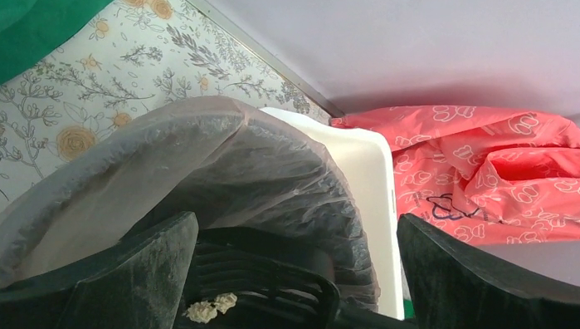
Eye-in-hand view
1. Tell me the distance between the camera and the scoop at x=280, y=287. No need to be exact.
The scoop at x=280, y=287 sits about 26 centimeters away.
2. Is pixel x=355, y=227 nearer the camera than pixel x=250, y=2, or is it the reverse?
Pixel x=355, y=227.
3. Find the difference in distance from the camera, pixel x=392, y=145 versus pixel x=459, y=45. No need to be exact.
Around 12 centimeters, I think.
